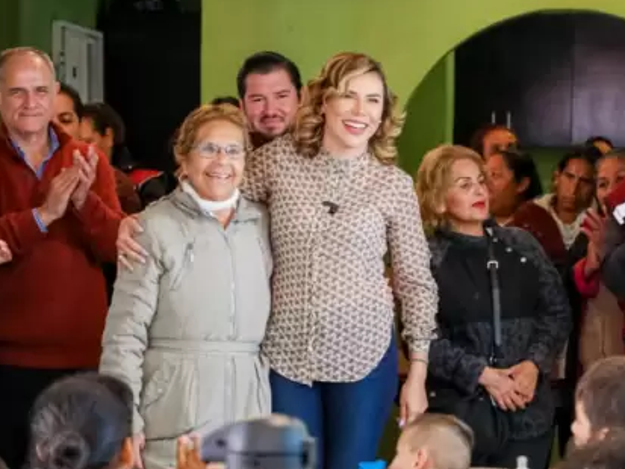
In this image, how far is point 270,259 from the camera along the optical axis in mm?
4163

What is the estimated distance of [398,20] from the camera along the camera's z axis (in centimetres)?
873

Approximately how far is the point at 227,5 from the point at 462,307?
13.8ft

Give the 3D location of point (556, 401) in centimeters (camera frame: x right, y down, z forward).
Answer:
(70, 48, 510)

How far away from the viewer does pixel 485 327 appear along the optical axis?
4807 mm

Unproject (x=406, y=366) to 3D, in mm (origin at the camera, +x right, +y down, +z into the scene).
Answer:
(277, 391, 5228)

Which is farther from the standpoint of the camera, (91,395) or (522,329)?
(522,329)

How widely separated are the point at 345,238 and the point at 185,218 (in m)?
0.39

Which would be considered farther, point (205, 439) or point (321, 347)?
point (321, 347)

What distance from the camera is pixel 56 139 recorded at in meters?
4.80

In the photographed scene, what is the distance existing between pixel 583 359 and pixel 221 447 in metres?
3.30

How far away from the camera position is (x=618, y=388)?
11.5ft

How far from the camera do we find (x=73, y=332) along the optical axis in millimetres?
4642

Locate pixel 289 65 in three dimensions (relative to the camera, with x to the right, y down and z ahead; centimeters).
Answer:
(-6, -44, 463)

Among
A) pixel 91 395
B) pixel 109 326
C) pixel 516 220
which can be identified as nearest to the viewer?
pixel 91 395

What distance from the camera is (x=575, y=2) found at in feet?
28.6

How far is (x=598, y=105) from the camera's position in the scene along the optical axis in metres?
9.71

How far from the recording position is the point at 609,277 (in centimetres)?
489

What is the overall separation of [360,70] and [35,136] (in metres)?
1.03

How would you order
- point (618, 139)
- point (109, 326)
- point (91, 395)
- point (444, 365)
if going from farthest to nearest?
1. point (618, 139)
2. point (444, 365)
3. point (109, 326)
4. point (91, 395)

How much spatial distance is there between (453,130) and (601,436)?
21.6ft

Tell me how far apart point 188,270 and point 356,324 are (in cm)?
42
